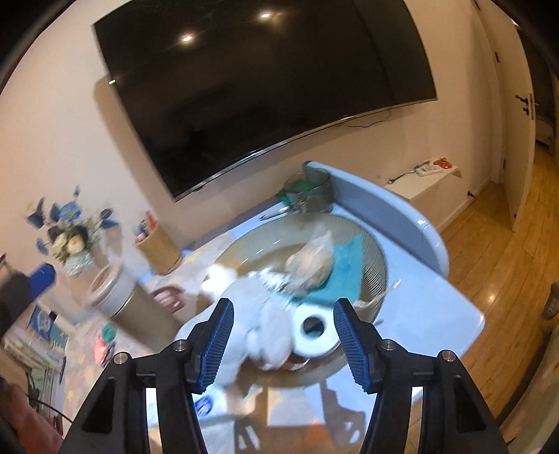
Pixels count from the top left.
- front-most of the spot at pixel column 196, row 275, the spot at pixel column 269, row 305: The spot at pixel column 269, row 305
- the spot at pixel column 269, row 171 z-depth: 23 in
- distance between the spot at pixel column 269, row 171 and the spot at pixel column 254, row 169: 2 in
